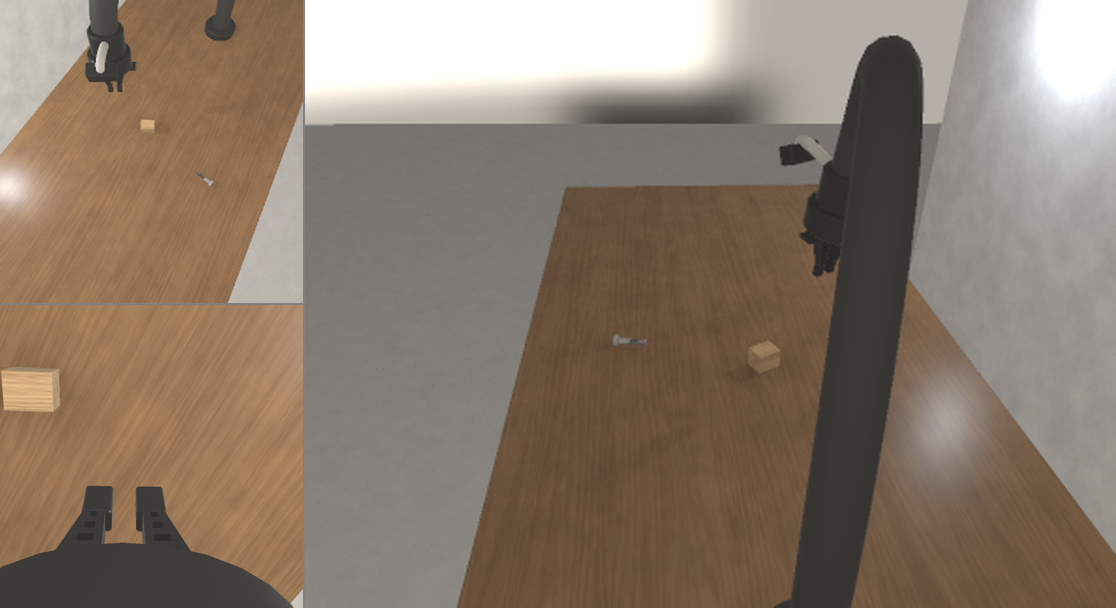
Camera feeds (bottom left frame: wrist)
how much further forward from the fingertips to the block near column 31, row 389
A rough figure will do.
Roughly 11 centimetres.
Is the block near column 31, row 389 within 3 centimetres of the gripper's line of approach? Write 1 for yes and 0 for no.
0
